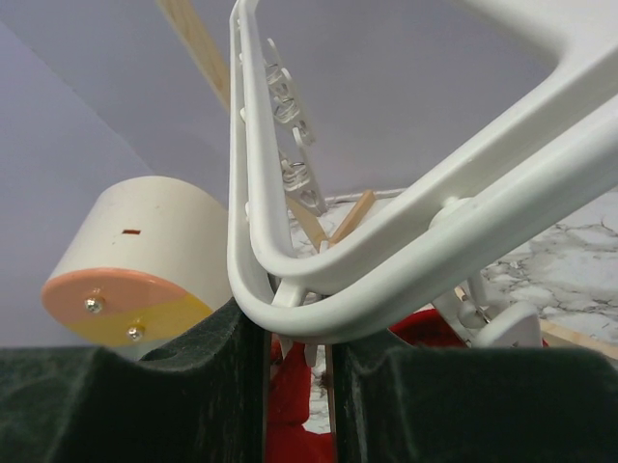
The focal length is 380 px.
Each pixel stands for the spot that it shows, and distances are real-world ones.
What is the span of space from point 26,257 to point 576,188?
0.68m

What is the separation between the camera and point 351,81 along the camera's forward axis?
0.52 metres

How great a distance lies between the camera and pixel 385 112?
54.4cm

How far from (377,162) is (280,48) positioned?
23.5 centimetres

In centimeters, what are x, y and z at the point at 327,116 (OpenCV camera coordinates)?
(2.4, -17.9, 57.2)

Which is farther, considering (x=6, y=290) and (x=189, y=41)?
(x=6, y=290)

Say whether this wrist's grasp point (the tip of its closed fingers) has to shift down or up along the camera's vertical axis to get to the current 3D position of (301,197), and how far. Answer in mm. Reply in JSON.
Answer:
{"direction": "up", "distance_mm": 39}

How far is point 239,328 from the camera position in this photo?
9.0cm

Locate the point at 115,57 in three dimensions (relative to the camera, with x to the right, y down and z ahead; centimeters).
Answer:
(-29.9, -27.0, 57.0)

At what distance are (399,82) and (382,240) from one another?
47.7 cm

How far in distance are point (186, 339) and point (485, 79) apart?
512 millimetres

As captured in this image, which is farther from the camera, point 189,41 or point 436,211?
point 189,41

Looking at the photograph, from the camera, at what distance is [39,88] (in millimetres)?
590

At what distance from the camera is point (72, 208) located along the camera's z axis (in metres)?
0.62

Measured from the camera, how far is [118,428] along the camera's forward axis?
4.0cm

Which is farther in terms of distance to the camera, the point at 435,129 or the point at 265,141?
the point at 435,129

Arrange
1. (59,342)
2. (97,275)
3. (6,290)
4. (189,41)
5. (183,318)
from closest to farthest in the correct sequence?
(189,41), (97,275), (183,318), (6,290), (59,342)

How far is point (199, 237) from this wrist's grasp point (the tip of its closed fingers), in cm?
38.1

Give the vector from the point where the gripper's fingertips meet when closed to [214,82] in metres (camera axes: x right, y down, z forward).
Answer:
(-0.094, -0.175, 0.237)

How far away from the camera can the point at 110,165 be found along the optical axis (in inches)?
27.22

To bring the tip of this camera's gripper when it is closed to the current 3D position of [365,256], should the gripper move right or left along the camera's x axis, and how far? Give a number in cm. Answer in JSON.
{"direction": "right", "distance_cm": 1.8}

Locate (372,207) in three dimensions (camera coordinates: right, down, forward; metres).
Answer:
(0.105, -0.046, 0.660)

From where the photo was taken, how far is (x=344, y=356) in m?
0.07

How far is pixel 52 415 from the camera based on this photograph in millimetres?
31

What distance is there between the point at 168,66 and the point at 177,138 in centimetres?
14.8

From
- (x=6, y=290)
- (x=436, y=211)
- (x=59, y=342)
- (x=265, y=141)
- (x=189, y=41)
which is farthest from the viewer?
(x=59, y=342)

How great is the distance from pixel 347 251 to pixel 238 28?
0.769ft
